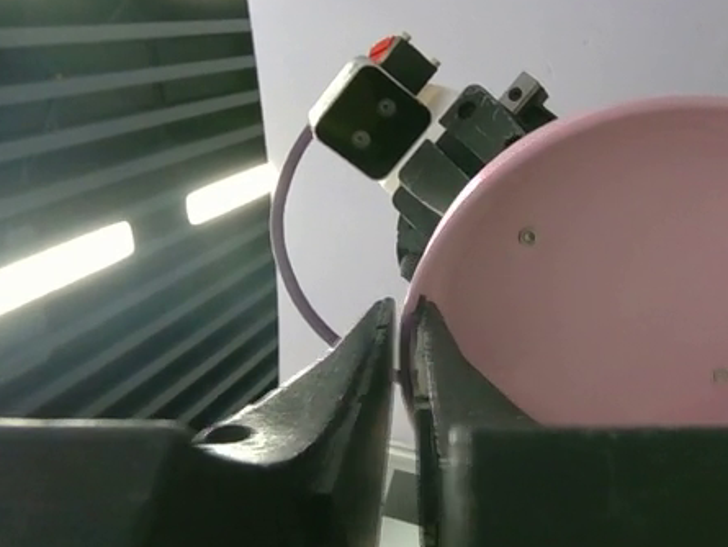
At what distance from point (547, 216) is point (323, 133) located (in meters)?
0.155

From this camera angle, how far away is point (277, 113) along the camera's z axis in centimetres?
90.3

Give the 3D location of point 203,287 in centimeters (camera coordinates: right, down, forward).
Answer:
(-63.1, 5.1, 263.7)

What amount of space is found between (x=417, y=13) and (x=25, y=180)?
1.532 meters

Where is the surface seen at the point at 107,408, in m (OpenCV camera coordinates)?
(-0.843, 0.442, 2.237)

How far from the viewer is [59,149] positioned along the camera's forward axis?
78.23 inches

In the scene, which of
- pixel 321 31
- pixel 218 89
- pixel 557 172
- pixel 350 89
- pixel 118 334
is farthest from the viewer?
pixel 218 89

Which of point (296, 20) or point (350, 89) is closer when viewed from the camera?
point (350, 89)

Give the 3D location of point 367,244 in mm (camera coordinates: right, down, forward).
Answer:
(6, -40, 875)

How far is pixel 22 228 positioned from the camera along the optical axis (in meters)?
1.905

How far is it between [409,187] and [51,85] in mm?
1950

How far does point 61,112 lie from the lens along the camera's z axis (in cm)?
197.4

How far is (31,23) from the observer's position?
1839 mm

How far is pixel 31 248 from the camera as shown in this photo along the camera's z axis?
1.938 metres

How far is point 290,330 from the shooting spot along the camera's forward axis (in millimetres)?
998

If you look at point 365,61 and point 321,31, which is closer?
point 365,61

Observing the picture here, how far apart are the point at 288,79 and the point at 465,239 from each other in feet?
2.574

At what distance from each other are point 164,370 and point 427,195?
239.3cm

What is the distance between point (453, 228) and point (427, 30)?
0.686 m

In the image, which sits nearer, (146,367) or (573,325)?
(573,325)

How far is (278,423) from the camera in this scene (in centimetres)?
8.1

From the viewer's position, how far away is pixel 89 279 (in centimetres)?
209.5

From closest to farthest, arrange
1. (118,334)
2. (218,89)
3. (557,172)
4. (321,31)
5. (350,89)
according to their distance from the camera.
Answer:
1. (557,172)
2. (350,89)
3. (321,31)
4. (118,334)
5. (218,89)
